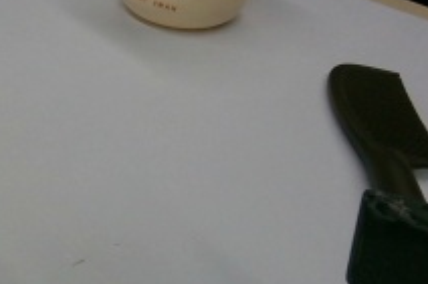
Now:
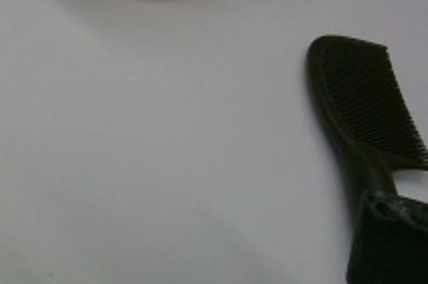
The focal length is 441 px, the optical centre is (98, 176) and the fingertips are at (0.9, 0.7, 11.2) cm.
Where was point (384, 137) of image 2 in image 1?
[403, 143]
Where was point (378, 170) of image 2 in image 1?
[401, 169]
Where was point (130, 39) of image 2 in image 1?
[171, 66]
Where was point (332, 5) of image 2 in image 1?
[347, 41]
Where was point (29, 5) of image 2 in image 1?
[83, 38]
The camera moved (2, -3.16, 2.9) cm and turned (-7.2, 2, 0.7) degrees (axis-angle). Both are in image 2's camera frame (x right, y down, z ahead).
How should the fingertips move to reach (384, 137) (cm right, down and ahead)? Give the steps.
Match in image 1: (403, 143)
Lens distortion: small
Corrected for the turn = (403, 143) rotated by (7.2, -2, -0.7) degrees = (385, 84)
Disparity in y = 84 - 137 = -53 px
Pixels from centre = 84 - 176 = -92 px
Depth = (focal length · move down - pixels from centre · move ahead) / disparity = (441 · (-3.16) - (-92) · 2.9) / (-53) = (-1393.56 - (-266.8)) / (-53) = -1126.76 / (-53) = 21.3 cm
Right of the camera ≈ 14.0 cm
Down from the camera ≈ -1.9 cm
From the fingertips = (right, down, depth) - fingertips = (14.0, -1.9, 21.3) - (0.9, 0.7, 11.2) = (13.1, -2.6, 10.1) cm
Between the fingers? no
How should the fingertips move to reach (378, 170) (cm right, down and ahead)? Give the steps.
Match in image 1: (401, 169)
Lens distortion: small
Corrected for the turn = (401, 169) rotated by (7.2, -2, -0.7) degrees = (381, 110)
Disparity in y = 110 - 170 = -60 px
Pixels from centre = 110 - 176 = -66 px
Depth = (focal length · move down - pixels from centre · move ahead) / disparity = (441 · (-3.16) - (-66) · 2.9) / (-60) = (-1393.56 - (-191.4)) / (-60) = -1202.16 / (-60) = 20.0 cm
Right of the camera = (x - centre x) · depth / focal length = (378 - 98) · 20.0 / 441 = 12.7 cm
Down from the camera = (y - centre y) · depth / focal length = (170 - 176) · 20.0 / 441 = -0.3 cm
From the fingertips = (right, down, depth) - fingertips = (12.7, -0.3, 20.0) - (0.9, 0.7, 11.2) = (11.8, -1.0, 8.8) cm
Between the fingers? no
